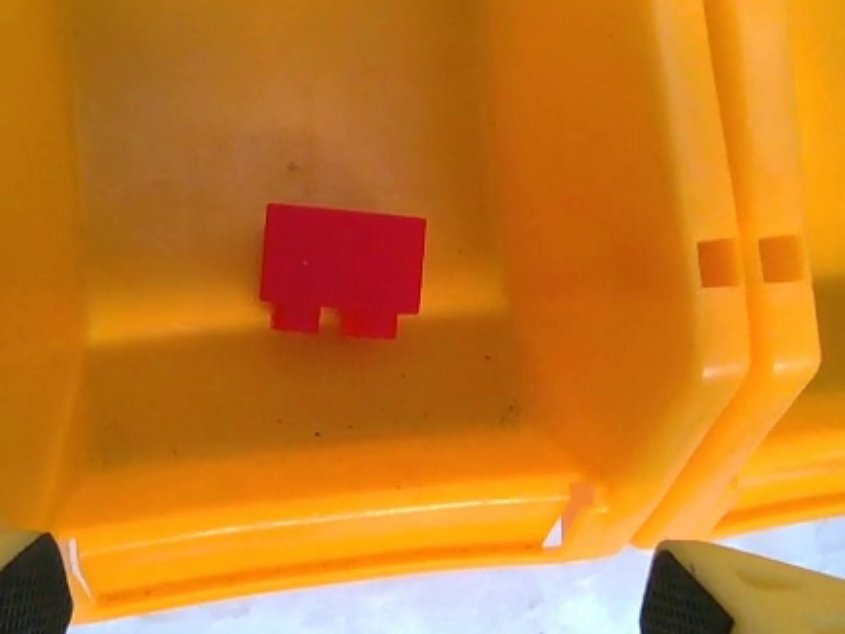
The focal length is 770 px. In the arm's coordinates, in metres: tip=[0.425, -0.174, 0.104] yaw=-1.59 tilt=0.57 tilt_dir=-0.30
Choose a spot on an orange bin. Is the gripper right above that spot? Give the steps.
Orange bin: pixel (153, 28)
Where the gripper would land: (309, 508)
Offset right in the image ≈ -0.033 m
Offset up in the image ≈ 0.103 m
Image right, in the arm's axes = (cos(yaw), sin(yaw)) = (cos(-1.59), sin(-1.59)) = (-0.019, -1.000)
Image up, in the arm's axes = (-sin(yaw), cos(yaw)) = (1.000, -0.019)
Move = offset right × image right + offset up × image up = -0.033 × (-0.019, -1.000) + 0.103 × (1.000, -0.019) = (0.104, 0.031) m
Target = tip + move = (0.425, -0.174) + (0.104, 0.031) = (0.529, -0.143) m
Length of the move = √(0.104² + 0.031²) = 0.109 m
Lined up (within 0.02 m)? 0.109 ≥ 0.02, so no
